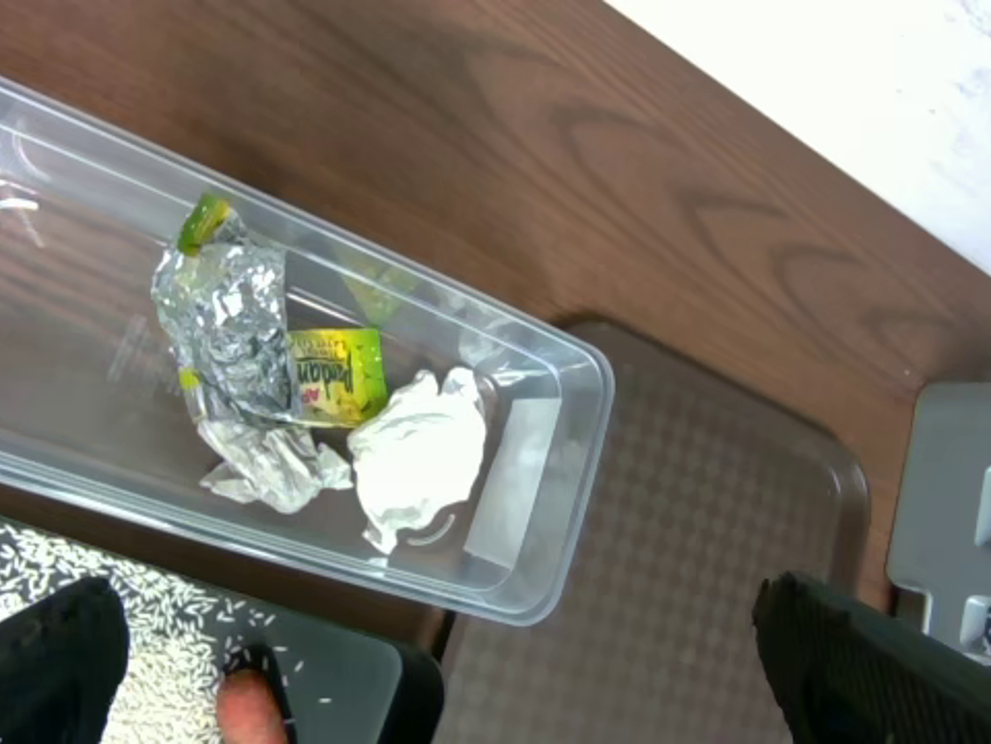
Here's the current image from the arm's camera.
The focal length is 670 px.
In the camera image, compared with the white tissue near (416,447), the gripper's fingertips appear lower.
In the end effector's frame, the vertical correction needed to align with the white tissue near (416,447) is 12 cm down.
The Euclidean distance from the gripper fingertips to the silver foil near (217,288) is 21 cm.
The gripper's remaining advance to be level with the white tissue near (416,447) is 23 cm.
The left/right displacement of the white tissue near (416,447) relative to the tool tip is 1 cm to the left.
